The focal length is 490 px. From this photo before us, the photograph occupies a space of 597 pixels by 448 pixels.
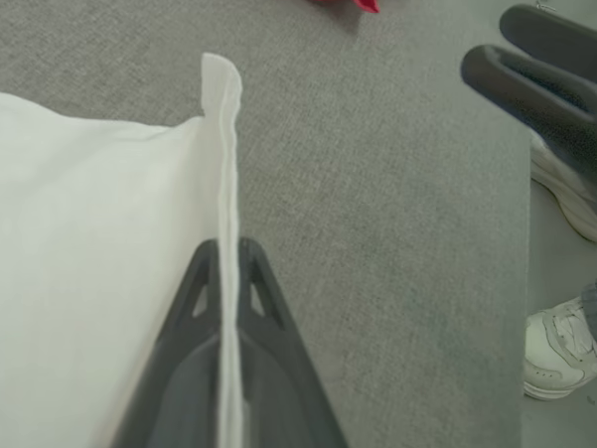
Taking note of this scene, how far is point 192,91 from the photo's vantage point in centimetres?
19.4

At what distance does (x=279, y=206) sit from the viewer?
0.185 m

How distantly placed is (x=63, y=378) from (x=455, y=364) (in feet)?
0.480

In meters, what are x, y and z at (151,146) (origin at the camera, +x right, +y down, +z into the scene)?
(-0.050, -0.027, 0.159)

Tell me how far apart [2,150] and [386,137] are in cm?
17.3

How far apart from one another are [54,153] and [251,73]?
0.105 m

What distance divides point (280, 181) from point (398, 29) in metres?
0.172

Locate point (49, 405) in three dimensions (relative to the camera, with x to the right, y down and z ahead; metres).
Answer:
(-0.059, 0.044, 0.106)

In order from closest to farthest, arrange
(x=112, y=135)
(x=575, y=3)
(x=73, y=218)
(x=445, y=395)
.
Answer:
(x=73, y=218)
(x=112, y=135)
(x=445, y=395)
(x=575, y=3)

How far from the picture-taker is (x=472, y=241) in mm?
241

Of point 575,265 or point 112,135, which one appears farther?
point 575,265

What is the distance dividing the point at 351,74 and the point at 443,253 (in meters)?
0.103

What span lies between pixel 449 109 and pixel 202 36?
14.8 cm

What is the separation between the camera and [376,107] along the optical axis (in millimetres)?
254

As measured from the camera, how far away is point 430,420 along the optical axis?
0.579 feet

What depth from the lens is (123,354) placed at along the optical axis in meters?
0.119

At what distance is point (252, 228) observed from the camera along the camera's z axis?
6.79 inches

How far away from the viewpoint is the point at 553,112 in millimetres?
123

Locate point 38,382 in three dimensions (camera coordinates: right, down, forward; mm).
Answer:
(-62, 38, 106)

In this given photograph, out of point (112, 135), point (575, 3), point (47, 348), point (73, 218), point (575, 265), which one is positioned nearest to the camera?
point (47, 348)

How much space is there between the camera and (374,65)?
0.901ft

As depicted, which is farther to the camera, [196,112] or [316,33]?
[316,33]

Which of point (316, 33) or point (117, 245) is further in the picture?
point (316, 33)
